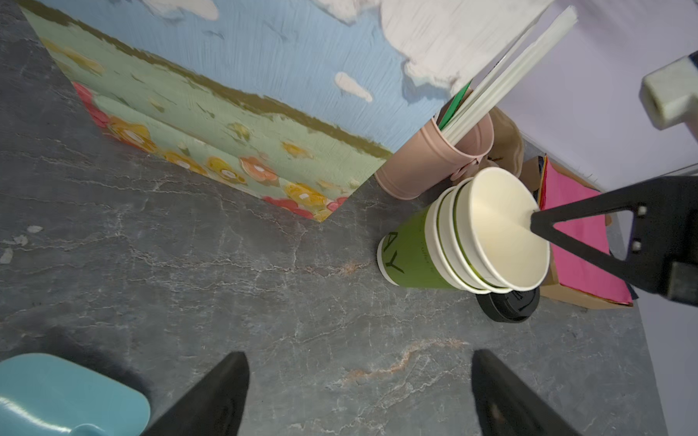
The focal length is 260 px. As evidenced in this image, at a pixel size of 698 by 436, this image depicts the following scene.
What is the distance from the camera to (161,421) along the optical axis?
2.57 inches

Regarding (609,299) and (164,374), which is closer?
(164,374)

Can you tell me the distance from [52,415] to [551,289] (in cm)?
53.2

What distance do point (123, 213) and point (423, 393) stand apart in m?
0.336

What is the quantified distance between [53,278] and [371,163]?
244 mm

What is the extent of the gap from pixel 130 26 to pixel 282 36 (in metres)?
0.079

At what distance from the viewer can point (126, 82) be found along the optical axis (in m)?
0.168

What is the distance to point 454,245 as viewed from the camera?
0.193m

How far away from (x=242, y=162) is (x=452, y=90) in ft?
0.551

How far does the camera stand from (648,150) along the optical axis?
0.563m

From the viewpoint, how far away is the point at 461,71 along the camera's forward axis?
0.112 meters

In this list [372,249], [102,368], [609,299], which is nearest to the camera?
[102,368]

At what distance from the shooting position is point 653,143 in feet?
1.791

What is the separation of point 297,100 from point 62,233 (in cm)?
21.2

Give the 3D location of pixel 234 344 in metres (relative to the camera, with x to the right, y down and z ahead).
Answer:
(-0.100, 0.103, 0.229)

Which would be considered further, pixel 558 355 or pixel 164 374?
pixel 558 355

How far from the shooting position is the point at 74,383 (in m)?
0.173

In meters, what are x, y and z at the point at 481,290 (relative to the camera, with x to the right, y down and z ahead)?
(0.106, 0.054, 0.207)

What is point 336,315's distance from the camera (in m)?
0.273

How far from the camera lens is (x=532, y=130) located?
57.4 centimetres

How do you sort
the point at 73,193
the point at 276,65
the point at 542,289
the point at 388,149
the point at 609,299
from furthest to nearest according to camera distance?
1. the point at 609,299
2. the point at 542,289
3. the point at 73,193
4. the point at 388,149
5. the point at 276,65

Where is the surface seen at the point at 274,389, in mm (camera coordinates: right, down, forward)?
(-66, 142, 232)

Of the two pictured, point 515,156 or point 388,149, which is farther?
point 515,156
